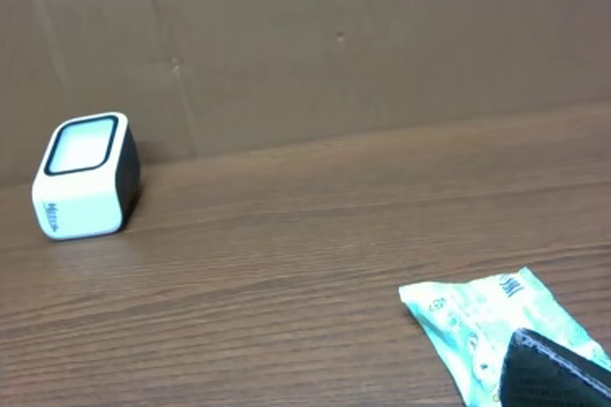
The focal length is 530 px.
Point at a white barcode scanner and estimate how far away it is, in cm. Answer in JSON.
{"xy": [89, 174], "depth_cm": 52.0}
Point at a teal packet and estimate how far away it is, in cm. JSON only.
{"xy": [470, 313], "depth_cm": 30.7}
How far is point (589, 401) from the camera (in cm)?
7.0
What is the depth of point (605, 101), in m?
0.575
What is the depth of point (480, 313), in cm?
30.5
